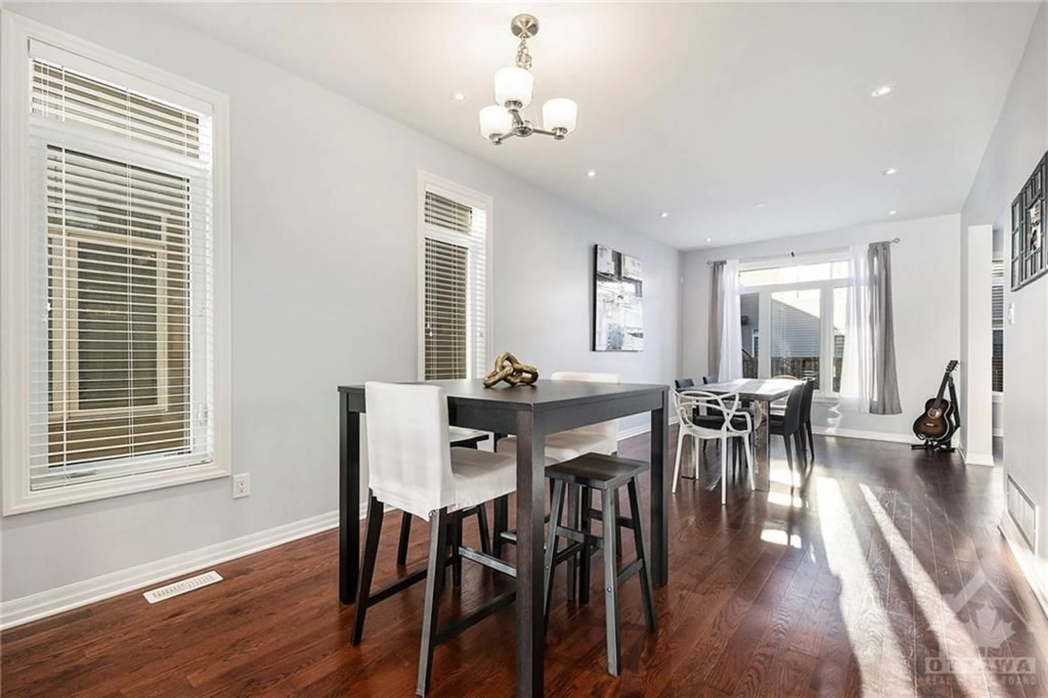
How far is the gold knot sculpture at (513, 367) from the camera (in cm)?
210.4
